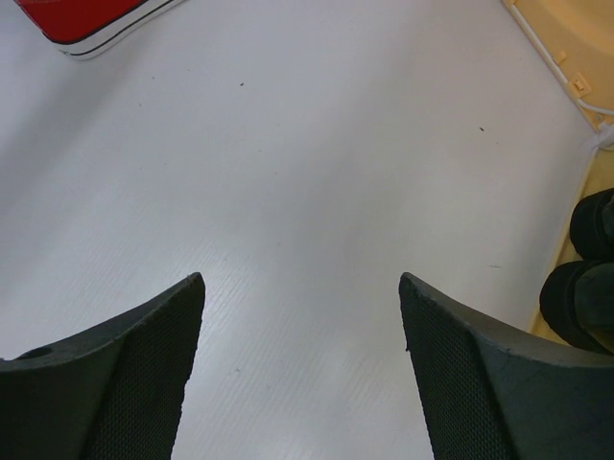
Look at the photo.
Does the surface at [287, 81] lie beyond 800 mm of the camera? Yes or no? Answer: no
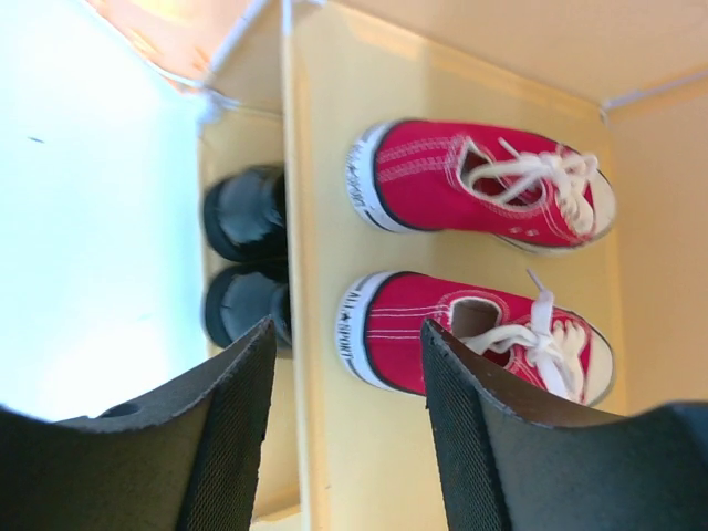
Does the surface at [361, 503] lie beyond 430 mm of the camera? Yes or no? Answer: no
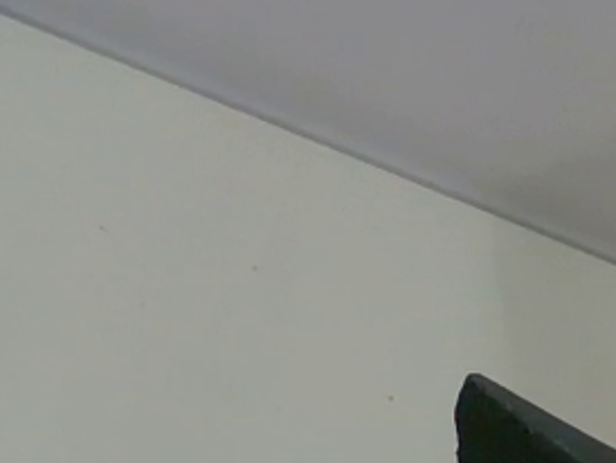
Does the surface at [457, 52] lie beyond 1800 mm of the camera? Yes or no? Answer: no
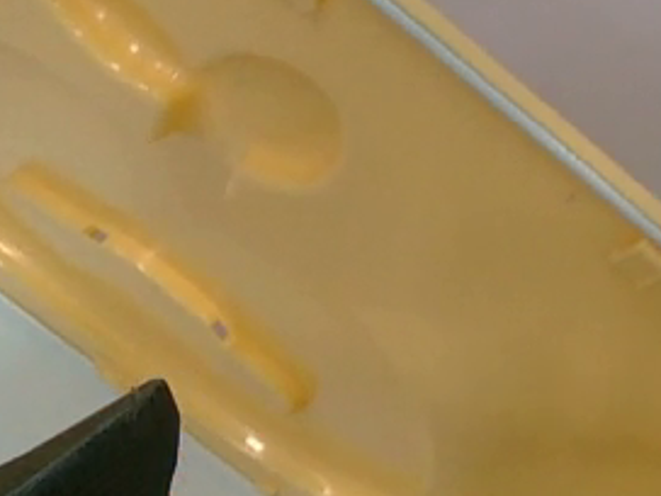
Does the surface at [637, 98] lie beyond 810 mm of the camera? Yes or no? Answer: no
